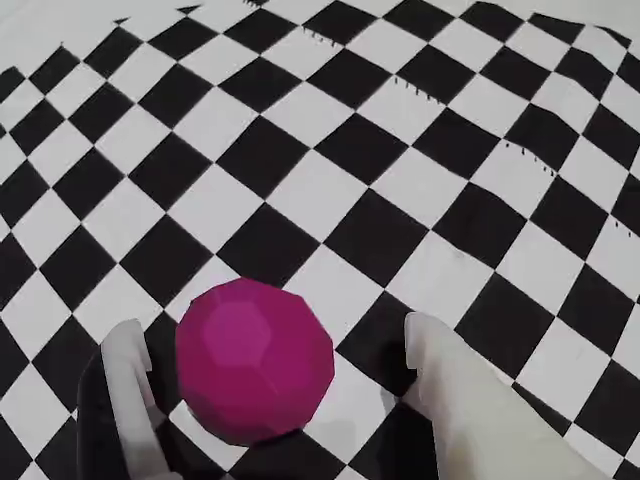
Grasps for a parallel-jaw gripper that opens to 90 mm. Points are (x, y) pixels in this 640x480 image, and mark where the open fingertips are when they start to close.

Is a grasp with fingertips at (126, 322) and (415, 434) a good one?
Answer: Yes

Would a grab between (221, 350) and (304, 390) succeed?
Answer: No

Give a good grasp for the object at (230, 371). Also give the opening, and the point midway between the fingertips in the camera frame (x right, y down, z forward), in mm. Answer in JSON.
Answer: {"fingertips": [[162, 436], [362, 308]], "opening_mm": 56, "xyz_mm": [-22, 31, 117]}

